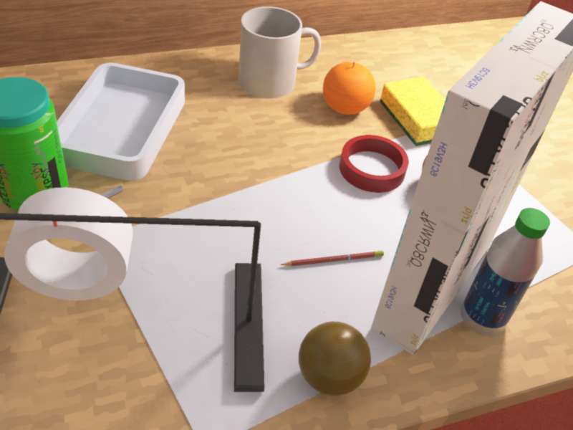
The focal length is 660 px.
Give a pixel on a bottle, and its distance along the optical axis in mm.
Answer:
(506, 274), 669 mm

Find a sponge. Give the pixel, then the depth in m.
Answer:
(413,107), 0.969 m

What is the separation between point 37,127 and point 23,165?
51 millimetres

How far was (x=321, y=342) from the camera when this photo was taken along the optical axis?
63.4cm

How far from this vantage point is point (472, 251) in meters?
0.688

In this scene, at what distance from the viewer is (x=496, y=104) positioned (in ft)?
1.632

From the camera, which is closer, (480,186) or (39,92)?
(480,186)

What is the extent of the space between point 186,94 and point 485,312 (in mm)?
543

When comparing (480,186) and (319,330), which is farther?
(319,330)

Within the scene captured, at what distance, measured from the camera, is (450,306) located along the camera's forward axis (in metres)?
0.765

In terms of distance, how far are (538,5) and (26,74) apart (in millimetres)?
730

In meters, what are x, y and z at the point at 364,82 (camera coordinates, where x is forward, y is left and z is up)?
(0.954, -0.113, 0.190)

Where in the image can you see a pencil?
[334, 258]

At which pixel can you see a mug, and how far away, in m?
[272,55], 0.958 m

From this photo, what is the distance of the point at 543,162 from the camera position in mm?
968

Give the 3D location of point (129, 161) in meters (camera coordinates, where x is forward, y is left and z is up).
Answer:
(0.836, 0.197, 0.067)

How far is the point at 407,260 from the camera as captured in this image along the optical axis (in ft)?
2.088

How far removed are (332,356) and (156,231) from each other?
0.953 ft

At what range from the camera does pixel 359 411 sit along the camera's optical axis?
0.663 meters

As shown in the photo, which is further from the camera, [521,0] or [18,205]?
[521,0]

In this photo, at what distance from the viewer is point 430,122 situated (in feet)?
3.112
